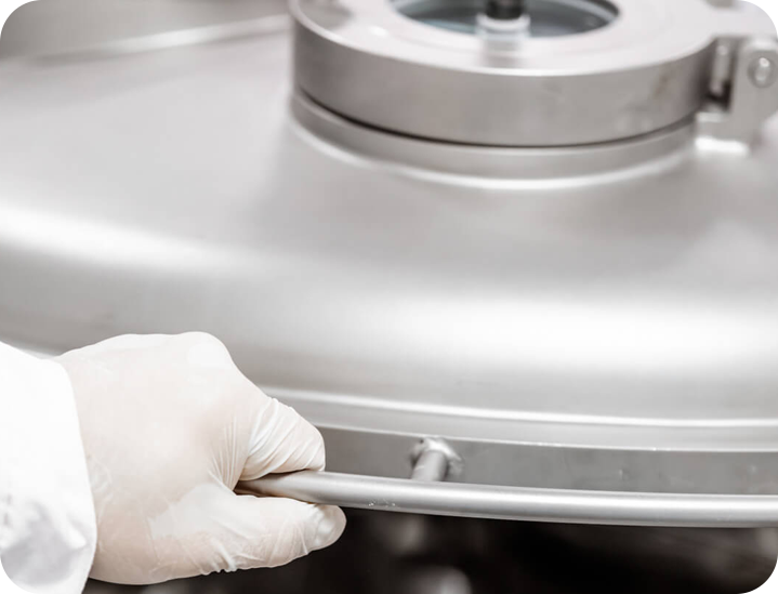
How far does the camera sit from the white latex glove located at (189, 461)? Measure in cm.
The depth is 56.6 centimeters.
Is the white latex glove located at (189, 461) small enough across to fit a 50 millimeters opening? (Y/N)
N.
